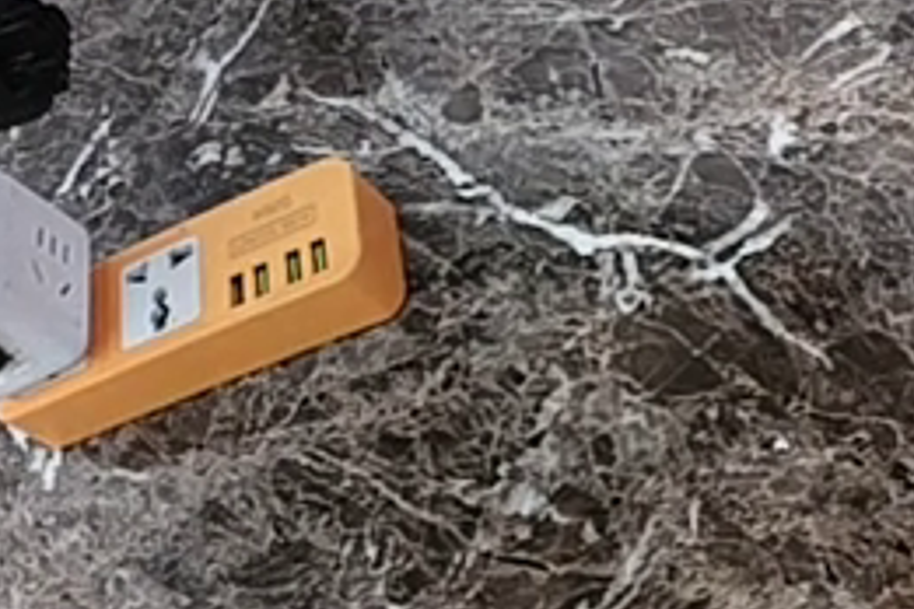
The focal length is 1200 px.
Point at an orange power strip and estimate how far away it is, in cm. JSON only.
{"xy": [285, 271], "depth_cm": 37.3}
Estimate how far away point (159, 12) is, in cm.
49.2
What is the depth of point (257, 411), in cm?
39.8
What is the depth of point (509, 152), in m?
0.40
